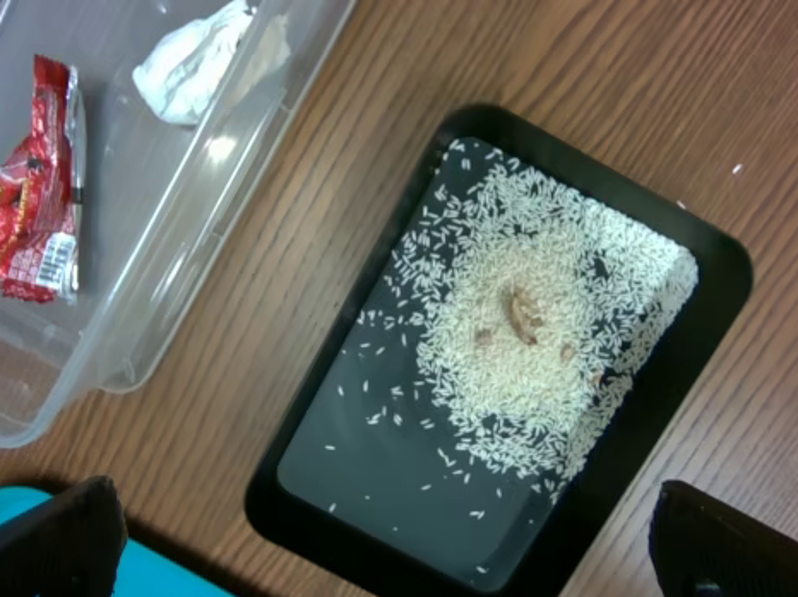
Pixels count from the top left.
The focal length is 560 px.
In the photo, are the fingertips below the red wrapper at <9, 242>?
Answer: Yes.
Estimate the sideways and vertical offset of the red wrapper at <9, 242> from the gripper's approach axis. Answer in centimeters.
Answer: Move 20.7 cm to the left and 2.3 cm down.
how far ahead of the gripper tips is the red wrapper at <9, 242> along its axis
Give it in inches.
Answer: 8.5 in or so.
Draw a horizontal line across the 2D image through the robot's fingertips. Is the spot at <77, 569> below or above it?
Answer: The spot at <77, 569> appears below the robot's fingertips in the 2D image.
